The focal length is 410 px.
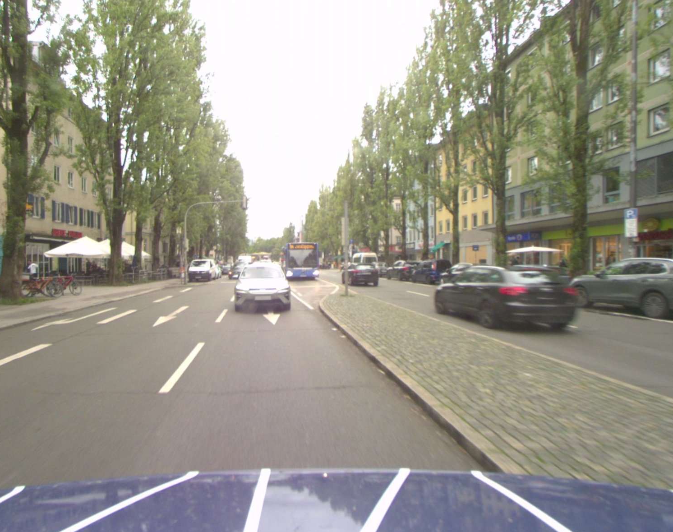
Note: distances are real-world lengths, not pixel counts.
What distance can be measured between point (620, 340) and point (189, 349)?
8845 mm

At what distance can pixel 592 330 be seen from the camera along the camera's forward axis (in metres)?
8.05

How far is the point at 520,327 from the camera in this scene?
8.63 meters

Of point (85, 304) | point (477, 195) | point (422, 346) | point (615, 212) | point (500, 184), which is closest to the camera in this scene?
point (422, 346)

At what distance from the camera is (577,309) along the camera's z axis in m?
7.83

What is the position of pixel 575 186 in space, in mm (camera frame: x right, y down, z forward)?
(10923, -3776, 21705)

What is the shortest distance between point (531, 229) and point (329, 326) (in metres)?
31.2

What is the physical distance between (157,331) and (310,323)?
155 inches

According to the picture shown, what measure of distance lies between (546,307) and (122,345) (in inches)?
322

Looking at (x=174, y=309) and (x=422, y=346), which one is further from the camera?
(x=174, y=309)

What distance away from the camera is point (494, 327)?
9.66 metres

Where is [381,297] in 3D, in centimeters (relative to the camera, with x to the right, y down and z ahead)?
(178, 140, 1911)

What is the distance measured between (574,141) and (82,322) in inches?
915

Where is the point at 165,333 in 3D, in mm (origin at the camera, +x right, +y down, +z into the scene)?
(-4117, 1611, 9219)

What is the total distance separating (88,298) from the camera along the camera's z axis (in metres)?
17.8

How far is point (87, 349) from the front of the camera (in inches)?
297

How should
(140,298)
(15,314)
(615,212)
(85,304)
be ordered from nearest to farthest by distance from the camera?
(15,314), (85,304), (140,298), (615,212)

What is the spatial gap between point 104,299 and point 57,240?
15128mm

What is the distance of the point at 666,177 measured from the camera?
25.6 m

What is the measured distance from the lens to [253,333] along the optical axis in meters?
9.50

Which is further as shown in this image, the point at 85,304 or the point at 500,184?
the point at 500,184

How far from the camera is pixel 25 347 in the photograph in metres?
7.72

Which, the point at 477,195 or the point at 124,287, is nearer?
the point at 124,287
